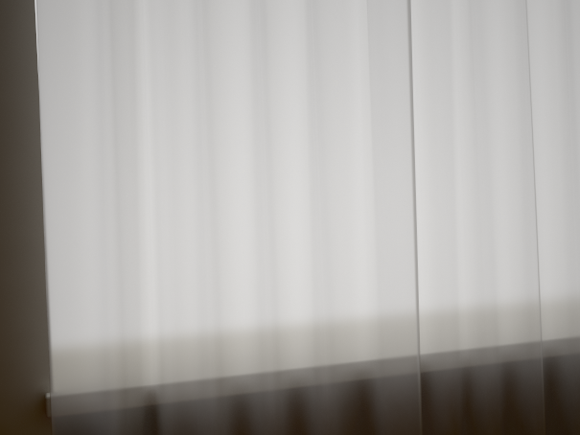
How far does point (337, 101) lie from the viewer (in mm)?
1640

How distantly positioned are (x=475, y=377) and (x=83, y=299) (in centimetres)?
81

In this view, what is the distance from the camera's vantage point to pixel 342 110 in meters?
1.65

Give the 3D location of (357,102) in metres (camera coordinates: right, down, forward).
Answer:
(0.13, -0.23, 1.67)

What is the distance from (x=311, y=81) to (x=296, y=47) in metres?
0.08

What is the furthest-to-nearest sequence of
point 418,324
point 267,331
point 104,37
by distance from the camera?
point 418,324, point 267,331, point 104,37

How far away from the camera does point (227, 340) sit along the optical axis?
1.58 meters

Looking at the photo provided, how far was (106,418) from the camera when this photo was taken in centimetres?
149

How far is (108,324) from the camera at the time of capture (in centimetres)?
148

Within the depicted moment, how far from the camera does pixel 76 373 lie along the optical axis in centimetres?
150

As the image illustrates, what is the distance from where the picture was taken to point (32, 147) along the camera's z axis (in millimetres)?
1537

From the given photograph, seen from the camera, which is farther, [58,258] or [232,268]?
[232,268]

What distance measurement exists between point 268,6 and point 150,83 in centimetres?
27

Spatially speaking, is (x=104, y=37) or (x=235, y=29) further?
(x=235, y=29)

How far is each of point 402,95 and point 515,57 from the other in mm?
277

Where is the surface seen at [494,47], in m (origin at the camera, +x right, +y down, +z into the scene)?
(0.42, -0.35, 1.75)

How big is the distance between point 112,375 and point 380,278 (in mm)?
537

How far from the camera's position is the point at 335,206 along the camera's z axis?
1634 mm

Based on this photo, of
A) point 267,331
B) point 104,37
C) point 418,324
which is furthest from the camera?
point 418,324

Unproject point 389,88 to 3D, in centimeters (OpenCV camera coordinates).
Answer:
(19, -25, 164)

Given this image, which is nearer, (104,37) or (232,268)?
(104,37)

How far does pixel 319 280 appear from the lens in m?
1.60

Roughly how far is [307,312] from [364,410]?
239 millimetres
